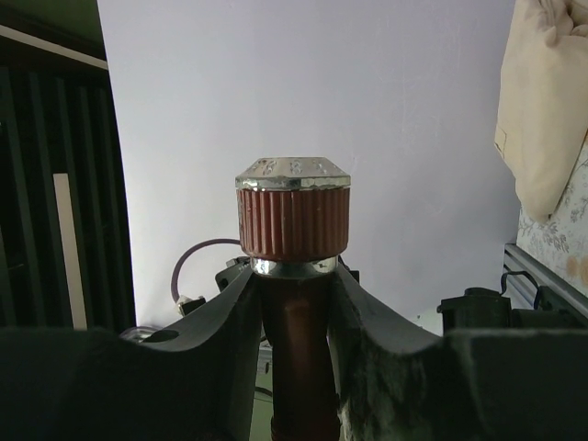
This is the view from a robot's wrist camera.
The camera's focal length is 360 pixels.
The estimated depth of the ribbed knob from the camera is 4 inches.
